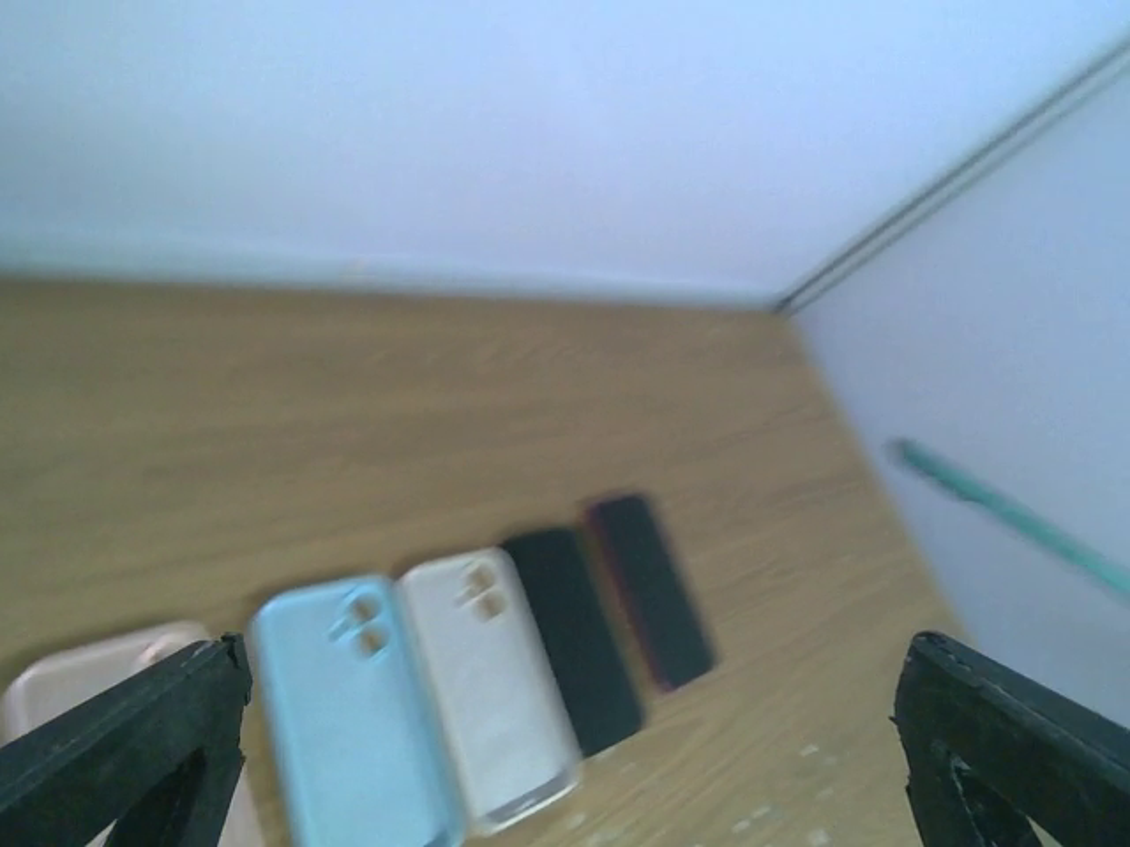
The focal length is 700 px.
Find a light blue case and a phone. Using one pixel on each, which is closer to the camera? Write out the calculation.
Light blue case: at (355, 733), depth ≈ 35.5 cm
Phone: at (512, 745), depth ≈ 40.1 cm
Compare the depths: 35.5 < 40.1
Closer to the camera: light blue case
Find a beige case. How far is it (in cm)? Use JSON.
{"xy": [67, 678], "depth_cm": 30.0}
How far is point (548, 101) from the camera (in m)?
0.45
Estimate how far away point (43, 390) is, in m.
0.35
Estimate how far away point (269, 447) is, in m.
0.41
